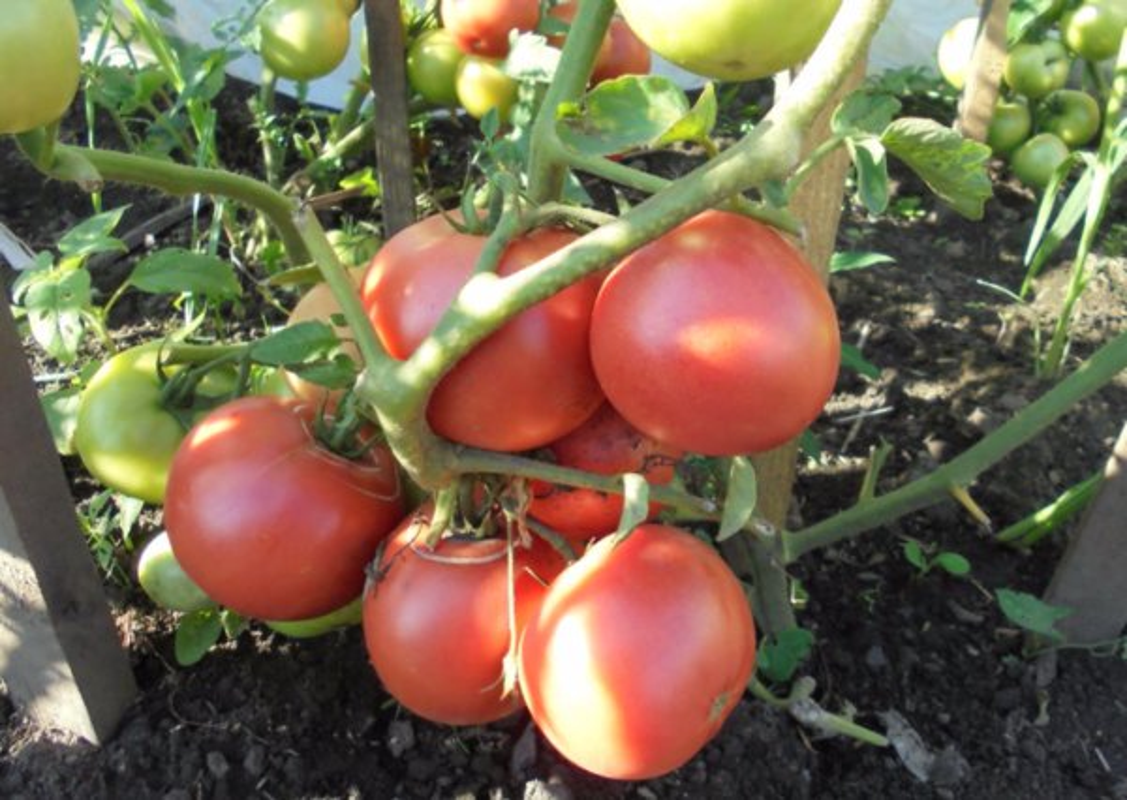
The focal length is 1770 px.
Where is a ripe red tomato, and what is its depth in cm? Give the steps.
Position in the image: (637, 654)
Opposite edges: (575, 763), (703, 543)
Size in the image = √((703 - 575)² + (763 - 543)²) = 255 px
Physical size ≈ 8.8 cm
Distance from the camera = focal length × physical size / size in the image = 1770 × 8.8 / 255 = 61.1 cm
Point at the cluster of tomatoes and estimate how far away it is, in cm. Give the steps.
Position in the image: (496, 577)
Opposite edges: (147, 554), (823, 402)
Size in the image = √((823 - 147)² + (554 - 402)²) = 693 px
Physical size ≈ 24.3 cm
Distance from the camera = focal length × physical size / size in the image = 1770 × 24.3 / 693 = 62.1 cm
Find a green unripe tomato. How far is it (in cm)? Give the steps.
Position in the image: (322, 622)
Opposite edges: (267, 626), (363, 611)
Size in the image = √((363 - 267)² + (626 - 611)²) = 97 px
Physical size ≈ 4.3 cm
Distance from the camera = focal length × physical size / size in the image = 1770 × 4.3 / 97 = 78.5 cm
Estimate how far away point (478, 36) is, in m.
0.939
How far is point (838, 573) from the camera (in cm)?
91.2
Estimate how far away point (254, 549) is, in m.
0.659
